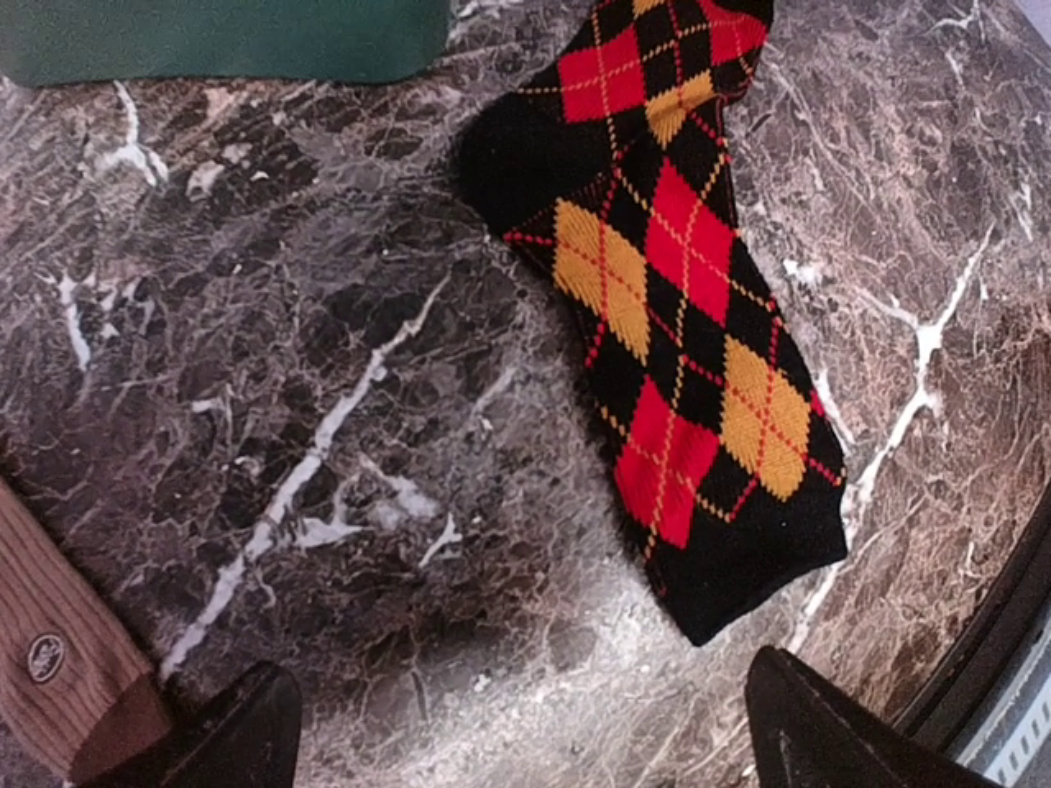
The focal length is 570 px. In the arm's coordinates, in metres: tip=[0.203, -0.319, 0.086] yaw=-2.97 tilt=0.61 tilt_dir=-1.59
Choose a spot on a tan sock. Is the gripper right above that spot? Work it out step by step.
Tan sock: pixel (82, 706)
Spot straight below the gripper: (493, 619)
Offset right in the picture ~ -0.145 m
Offset up in the picture ~ -0.042 m
Picture right, in the arm's axes = (cos(yaw), sin(yaw)) = (cos(-2.97), sin(-2.97)) = (-0.985, -0.171)
Picture up, in the arm's axes = (-sin(yaw), cos(yaw)) = (0.171, -0.985)
Move = offset right * picture right + offset up * picture up = -0.145 * (-0.985, -0.171) + (-0.042) * (0.171, -0.985) = (0.136, 0.066) m
Goal = tip + move = (0.203, -0.319) + (0.136, 0.066) = (0.339, -0.253) m
Length of the move = sqrt(0.136**2 + 0.066**2) = 0.151 m
Lined up (within 0.02 m)? 0.151 >= 0.02, so no
